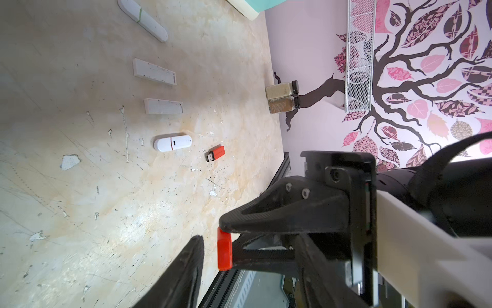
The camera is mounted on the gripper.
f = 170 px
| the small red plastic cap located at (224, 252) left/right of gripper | left |
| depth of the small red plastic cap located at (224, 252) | 10 centimetres |
